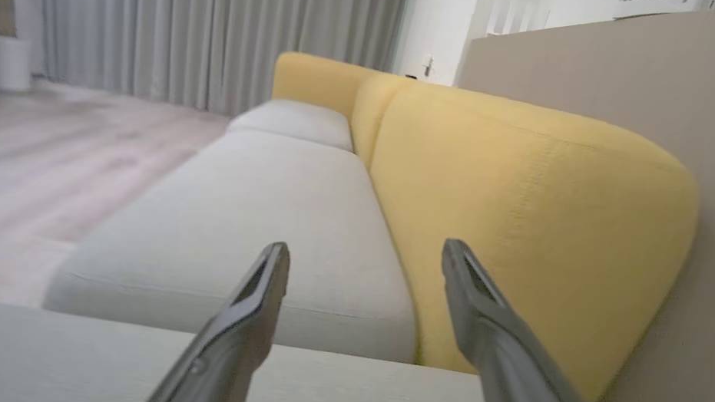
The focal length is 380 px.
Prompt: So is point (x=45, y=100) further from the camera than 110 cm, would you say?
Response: yes

